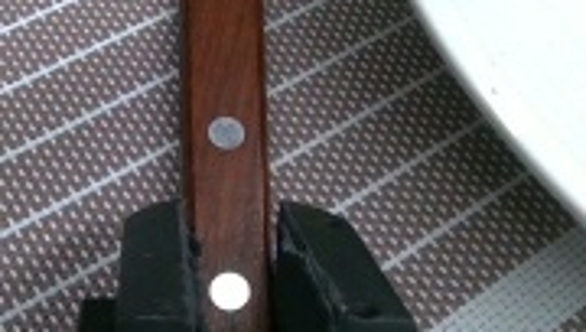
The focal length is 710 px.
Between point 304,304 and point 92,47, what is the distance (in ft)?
0.241

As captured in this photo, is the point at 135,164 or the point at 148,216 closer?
the point at 148,216

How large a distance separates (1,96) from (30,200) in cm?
2.2

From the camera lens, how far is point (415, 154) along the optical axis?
0.435ft

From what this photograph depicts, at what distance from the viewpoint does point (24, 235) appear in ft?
0.362

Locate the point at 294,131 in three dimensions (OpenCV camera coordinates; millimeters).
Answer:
(0, -6, 130)

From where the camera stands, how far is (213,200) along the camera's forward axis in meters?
0.095

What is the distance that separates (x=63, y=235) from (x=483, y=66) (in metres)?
0.068

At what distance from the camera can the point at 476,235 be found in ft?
0.416

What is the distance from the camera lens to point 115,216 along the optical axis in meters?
0.115

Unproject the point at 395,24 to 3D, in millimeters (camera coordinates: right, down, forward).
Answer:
(19, -28, 147)

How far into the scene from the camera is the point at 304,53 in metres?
0.139

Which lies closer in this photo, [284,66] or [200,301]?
[200,301]

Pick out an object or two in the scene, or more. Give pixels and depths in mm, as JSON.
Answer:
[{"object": "wooden utensil handle", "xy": [223, 105], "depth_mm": 102}]

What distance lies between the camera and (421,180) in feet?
0.427

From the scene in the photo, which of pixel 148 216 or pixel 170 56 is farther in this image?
pixel 170 56

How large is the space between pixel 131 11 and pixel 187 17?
0.032 m

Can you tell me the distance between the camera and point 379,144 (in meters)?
0.132
